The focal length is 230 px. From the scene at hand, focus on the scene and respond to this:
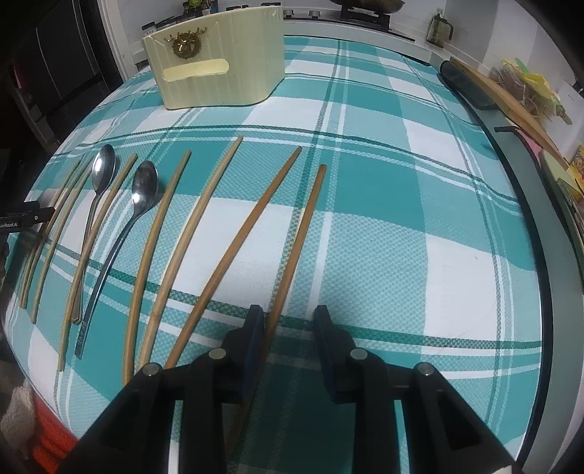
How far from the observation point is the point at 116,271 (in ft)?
0.453

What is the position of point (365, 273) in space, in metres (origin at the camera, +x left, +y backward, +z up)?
(-0.049, -0.136, -0.013)

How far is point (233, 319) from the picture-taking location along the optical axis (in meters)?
0.125

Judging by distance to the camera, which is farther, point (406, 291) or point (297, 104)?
point (297, 104)

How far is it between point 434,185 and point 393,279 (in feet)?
0.353

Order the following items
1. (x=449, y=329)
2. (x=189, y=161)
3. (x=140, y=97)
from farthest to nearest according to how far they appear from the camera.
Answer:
(x=140, y=97) → (x=189, y=161) → (x=449, y=329)

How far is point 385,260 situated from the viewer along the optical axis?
5.47 inches

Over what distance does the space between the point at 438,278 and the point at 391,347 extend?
0.198 feet

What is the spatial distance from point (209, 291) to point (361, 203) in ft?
0.401

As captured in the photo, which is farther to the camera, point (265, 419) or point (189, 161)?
point (189, 161)

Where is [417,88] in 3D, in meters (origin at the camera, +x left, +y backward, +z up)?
(-0.231, -0.269, 0.292)

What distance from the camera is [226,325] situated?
0.124 meters

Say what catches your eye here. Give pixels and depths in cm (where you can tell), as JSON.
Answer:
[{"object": "wooden cutting board", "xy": [514, 111]}, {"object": "teal checked tablecloth", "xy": [401, 226], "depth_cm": 14.9}, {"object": "cream utensil holder", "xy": [219, 62]}]

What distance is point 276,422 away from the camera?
99 millimetres

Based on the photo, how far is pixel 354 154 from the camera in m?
0.182

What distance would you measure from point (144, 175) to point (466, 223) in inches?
10.89

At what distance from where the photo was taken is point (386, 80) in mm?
272

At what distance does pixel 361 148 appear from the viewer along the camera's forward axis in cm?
18.6
